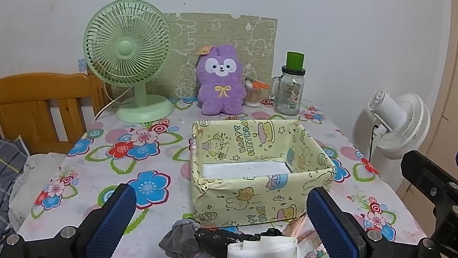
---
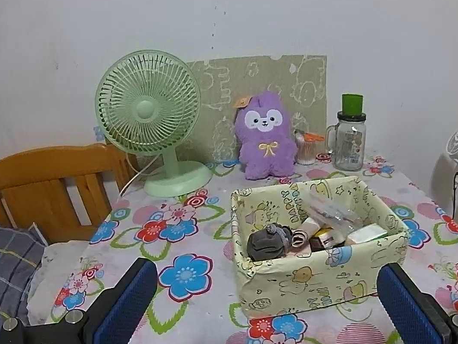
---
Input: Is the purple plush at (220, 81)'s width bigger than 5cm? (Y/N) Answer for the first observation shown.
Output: Y
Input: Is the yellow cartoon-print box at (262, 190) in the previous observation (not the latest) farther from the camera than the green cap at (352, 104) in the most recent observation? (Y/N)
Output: N
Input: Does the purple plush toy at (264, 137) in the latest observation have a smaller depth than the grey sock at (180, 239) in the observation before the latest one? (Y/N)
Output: N
